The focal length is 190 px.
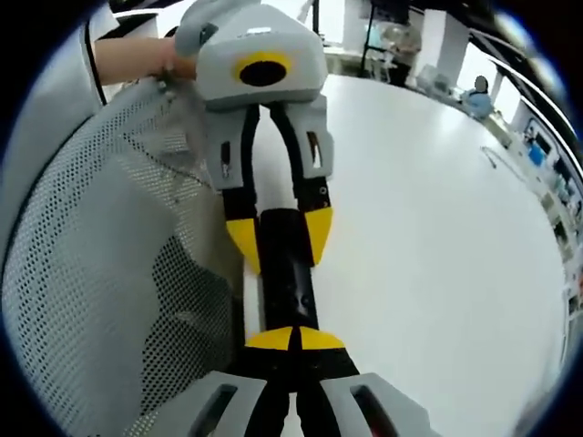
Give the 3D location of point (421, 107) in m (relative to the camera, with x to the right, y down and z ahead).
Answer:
(0.406, -0.403, 0.409)

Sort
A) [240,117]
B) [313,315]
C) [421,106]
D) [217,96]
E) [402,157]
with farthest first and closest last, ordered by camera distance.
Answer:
1. [421,106]
2. [402,157]
3. [313,315]
4. [240,117]
5. [217,96]

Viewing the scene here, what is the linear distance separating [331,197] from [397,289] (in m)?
0.116

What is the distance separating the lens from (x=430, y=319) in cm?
13.4

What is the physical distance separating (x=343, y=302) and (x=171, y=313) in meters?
0.145

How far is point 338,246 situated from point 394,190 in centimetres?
11.2

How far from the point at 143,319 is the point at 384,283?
0.663 feet

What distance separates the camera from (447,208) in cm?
19.9

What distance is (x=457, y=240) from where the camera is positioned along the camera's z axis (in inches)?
6.87

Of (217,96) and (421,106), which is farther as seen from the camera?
(421,106)

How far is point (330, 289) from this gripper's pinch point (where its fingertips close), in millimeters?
33

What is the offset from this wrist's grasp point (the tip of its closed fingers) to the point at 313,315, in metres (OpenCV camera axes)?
(0.003, 0.002, 0.001)

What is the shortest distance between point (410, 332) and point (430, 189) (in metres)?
0.192

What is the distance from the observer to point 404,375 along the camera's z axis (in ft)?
0.362

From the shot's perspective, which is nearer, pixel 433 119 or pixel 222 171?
pixel 222 171

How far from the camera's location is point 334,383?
0.048m

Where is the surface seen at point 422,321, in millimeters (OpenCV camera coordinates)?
(117, 79, 133)

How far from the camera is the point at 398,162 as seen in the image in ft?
0.784

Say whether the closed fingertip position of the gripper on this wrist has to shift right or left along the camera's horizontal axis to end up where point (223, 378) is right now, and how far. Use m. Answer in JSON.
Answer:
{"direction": "left", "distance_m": 0.034}

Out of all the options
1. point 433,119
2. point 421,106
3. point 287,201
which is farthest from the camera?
point 421,106

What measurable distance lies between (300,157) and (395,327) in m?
0.154

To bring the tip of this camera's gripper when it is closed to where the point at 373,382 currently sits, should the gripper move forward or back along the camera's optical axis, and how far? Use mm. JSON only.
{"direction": "back", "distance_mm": 82}

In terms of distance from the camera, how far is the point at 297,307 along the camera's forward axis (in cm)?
12.7

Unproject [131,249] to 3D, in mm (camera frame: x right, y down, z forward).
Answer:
(-136, 13, 121)

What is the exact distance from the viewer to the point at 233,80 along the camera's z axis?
0.230 ft

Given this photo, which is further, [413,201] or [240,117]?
[413,201]

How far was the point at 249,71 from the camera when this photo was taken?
0.062 meters
